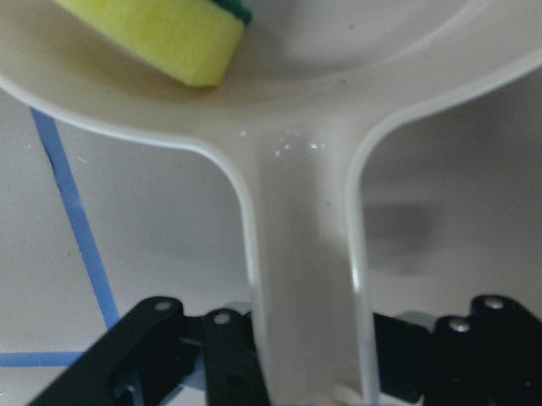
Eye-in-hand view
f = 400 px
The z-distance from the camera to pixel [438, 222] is 16.9 cm.
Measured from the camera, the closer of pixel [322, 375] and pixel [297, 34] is pixel [322, 375].
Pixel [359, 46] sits 15.1 cm from the camera.
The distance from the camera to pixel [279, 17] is 15.2 cm.
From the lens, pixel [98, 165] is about 18.0 cm away.
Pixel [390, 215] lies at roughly 17.1 cm from the camera.
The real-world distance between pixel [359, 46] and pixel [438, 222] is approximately 8.0 cm.
